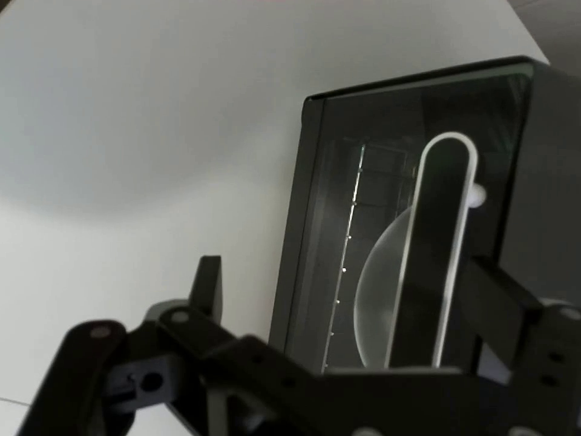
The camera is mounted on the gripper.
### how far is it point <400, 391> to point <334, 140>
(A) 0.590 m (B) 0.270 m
(B) 0.270 m

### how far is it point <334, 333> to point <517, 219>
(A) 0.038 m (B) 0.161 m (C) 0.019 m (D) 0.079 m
(B) 0.161 m

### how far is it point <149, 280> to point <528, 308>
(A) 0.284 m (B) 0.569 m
(A) 0.284 m

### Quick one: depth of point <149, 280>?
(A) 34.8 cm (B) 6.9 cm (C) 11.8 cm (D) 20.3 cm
(A) 34.8 cm

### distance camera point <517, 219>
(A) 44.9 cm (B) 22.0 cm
(B) 22.0 cm

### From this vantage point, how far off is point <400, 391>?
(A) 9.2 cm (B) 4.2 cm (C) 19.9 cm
(A) 9.2 cm

